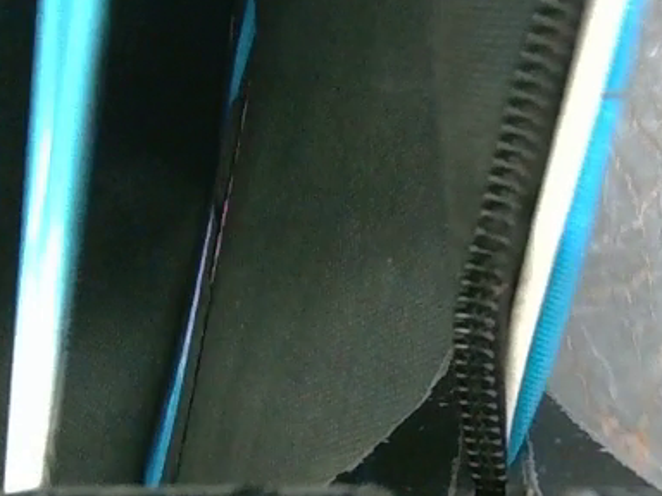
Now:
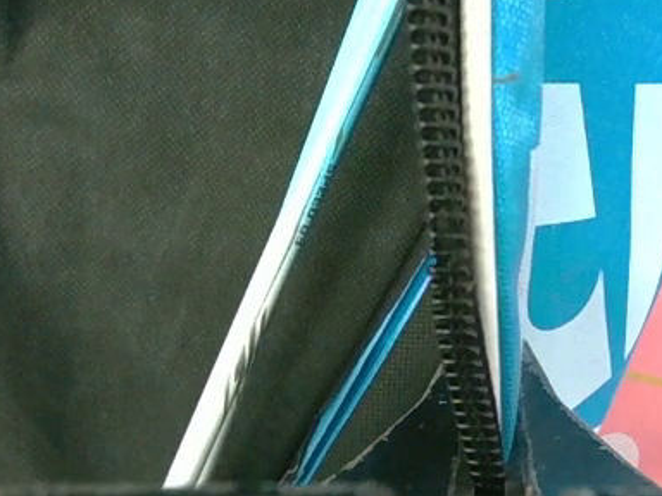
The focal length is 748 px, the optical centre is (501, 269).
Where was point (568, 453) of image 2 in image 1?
on the gripper
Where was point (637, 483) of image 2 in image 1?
on the gripper
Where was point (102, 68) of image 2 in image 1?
out of view
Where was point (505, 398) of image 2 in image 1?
on the gripper
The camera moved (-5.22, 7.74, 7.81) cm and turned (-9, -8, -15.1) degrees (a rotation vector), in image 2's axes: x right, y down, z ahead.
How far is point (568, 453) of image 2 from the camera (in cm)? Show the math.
Same point in image 1: it moves with the camera, so can't triangulate
Estimated depth ≈ 8.8 cm
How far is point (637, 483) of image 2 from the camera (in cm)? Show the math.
Same point in image 1: it moves with the camera, so can't triangulate
Estimated depth ≈ 7.8 cm
